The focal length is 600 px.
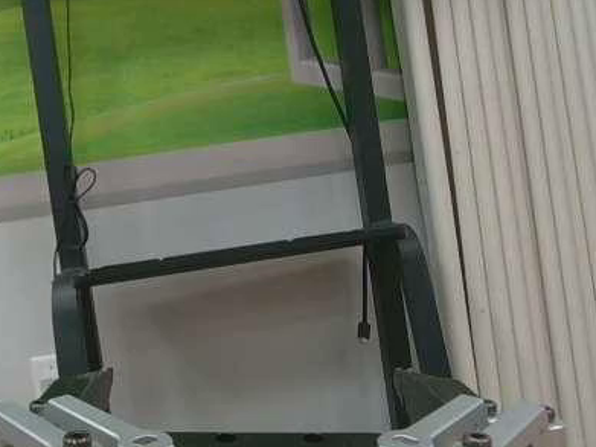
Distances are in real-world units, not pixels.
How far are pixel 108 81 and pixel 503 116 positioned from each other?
691 millimetres

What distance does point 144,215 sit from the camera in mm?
1077

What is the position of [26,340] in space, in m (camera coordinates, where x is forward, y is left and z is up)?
(1.036, 0.496, -0.215)

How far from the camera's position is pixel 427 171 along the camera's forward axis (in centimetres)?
104.2

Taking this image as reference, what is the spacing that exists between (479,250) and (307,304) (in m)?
0.317

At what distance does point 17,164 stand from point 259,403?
630mm

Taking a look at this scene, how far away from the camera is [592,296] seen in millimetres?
1058

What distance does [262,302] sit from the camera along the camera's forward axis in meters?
1.112

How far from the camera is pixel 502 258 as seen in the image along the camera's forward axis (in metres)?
1.035

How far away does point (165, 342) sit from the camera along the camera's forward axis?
1.081m

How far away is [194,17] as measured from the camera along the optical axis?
3.595ft

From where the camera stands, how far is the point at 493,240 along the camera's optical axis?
1.034 m

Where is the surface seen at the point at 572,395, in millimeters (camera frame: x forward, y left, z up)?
(1051, -459, -292)

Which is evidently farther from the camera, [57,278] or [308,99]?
[308,99]

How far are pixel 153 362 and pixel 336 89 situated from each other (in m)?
0.613

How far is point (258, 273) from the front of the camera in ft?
3.635

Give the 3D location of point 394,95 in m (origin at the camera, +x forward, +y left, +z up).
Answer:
(1.155, -0.177, 0.240)

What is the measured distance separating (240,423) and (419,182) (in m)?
0.552

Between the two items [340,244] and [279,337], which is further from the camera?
[279,337]

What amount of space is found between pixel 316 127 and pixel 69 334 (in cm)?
58.9

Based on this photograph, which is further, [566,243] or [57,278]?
[566,243]
